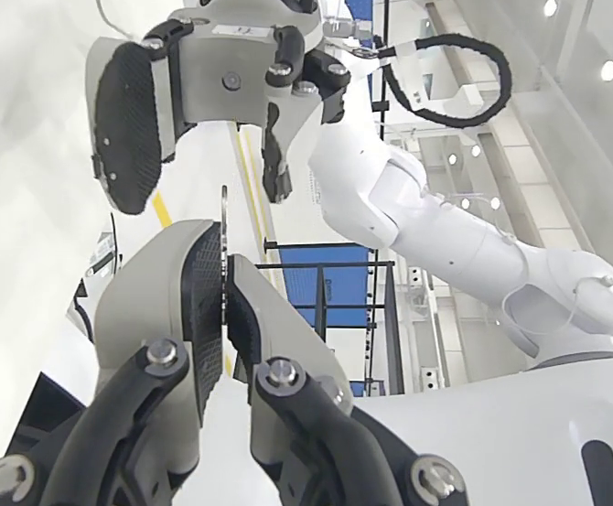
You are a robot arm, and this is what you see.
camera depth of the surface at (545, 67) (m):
5.514
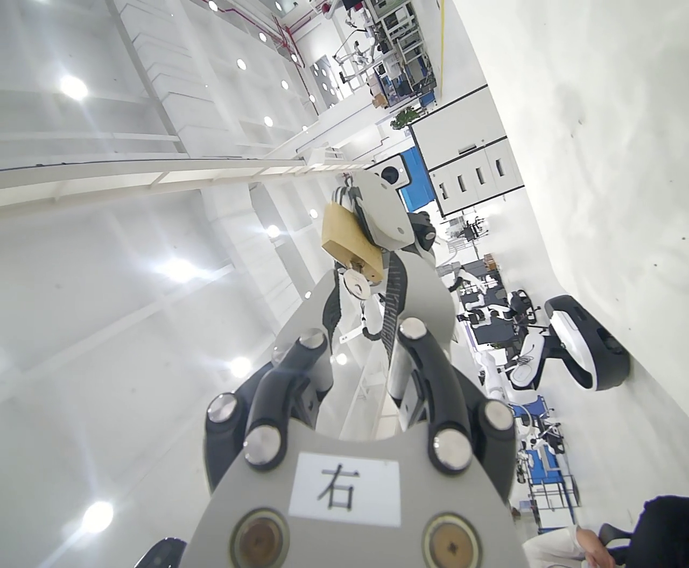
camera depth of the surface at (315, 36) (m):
6.592
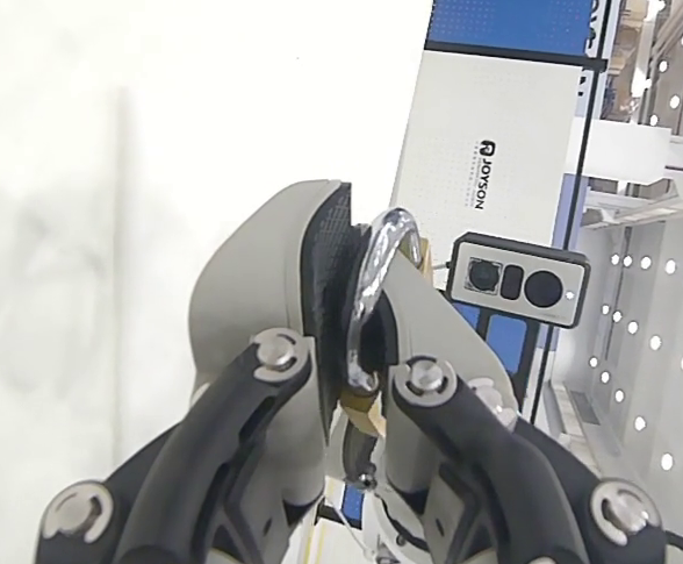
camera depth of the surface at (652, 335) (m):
6.356
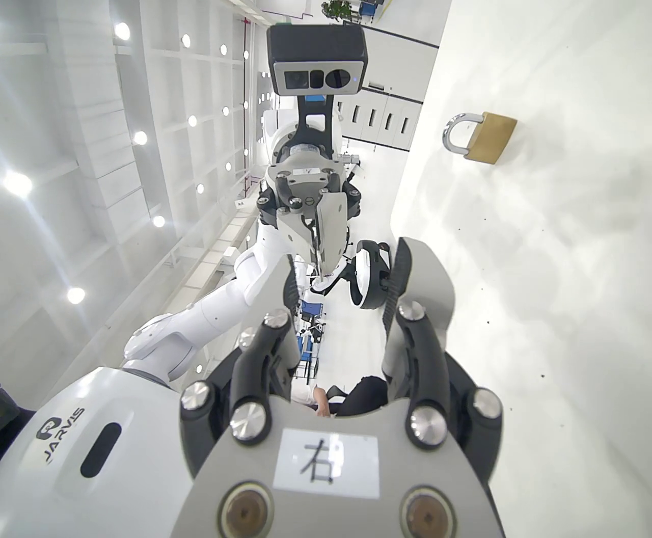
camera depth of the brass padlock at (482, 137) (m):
0.234
